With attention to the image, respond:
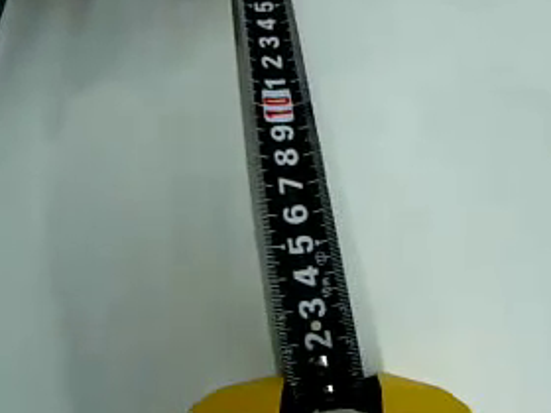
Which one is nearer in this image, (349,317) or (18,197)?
(349,317)

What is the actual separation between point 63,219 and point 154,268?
5.0 cm

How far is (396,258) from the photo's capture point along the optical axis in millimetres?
136

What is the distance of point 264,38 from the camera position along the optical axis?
144 millimetres

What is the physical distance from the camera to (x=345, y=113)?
15.2cm

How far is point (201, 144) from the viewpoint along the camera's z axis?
159 millimetres

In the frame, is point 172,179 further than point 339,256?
Yes

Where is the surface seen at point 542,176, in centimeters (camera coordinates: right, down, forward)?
(9.9, -1.0, 13.2)

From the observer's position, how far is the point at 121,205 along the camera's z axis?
0.159 m

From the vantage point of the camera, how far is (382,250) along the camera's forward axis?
137 mm

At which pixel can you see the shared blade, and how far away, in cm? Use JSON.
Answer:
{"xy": [290, 164], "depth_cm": 12.8}

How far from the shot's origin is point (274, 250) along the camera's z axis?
12.1 cm

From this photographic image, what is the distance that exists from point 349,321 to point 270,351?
35 millimetres

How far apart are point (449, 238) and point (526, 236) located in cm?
2.9

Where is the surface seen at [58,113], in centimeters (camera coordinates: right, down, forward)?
(-10.6, -4.2, 17.8)

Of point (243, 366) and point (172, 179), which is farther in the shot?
point (172, 179)

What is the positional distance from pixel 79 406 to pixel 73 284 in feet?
0.165

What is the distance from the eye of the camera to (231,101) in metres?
0.161
